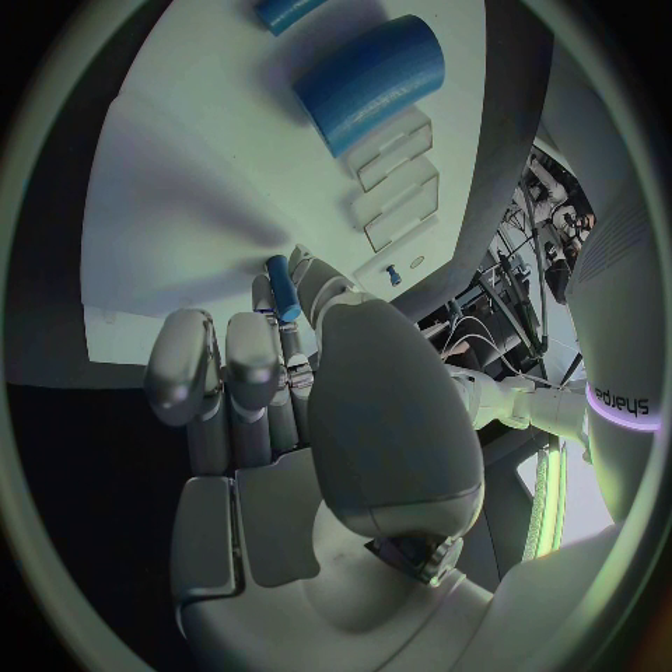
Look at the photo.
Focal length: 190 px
The distance of the small blue peg at column 283, row 287 from the spot at column 193, row 171 is about 77 millimeters.
The spot at column 329, row 230 is at a depth of 145 millimeters.
Comparing how far the spot at column 433, row 325 and the spot at column 367, row 226 are from the camera, the nearer is the spot at column 367, row 226.
The real-world distance between the spot at column 329, row 230 and the spot at column 385, row 287 is approximately 152 millimeters.
In this image, the depth of the small blue peg at column 283, row 287 is roughly 118 millimeters.
Seen from the camera, the spot at column 385, row 287 lies at a depth of 271 millimeters.
The z-distance from the camera to the spot at column 462, row 287 is 567 millimeters.
From the viewpoint of this photo, the spot at column 193, row 171 is 65 millimeters away.
